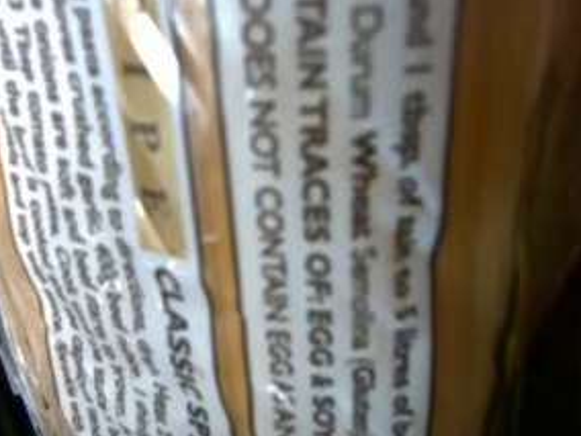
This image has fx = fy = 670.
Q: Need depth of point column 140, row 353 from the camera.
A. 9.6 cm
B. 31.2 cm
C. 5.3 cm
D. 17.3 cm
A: C.
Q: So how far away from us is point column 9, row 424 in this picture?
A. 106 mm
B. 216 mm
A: A.
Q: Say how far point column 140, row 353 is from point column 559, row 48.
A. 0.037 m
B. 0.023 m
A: A.
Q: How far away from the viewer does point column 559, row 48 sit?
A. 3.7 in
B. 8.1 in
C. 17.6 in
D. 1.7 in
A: D.
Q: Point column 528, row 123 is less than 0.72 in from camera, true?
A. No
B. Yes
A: A.
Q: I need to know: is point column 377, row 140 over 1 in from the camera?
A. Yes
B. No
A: A.
